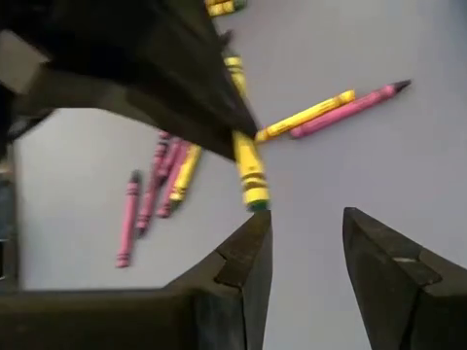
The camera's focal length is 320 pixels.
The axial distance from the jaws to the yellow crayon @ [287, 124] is 5.8 in.
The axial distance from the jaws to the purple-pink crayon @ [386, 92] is 5.1 in.
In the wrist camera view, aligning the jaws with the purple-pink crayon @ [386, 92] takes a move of 2.6 in to the right and 1.2 in up.
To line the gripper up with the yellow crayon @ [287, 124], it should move 0.1 in to the left and 0.2 in up.
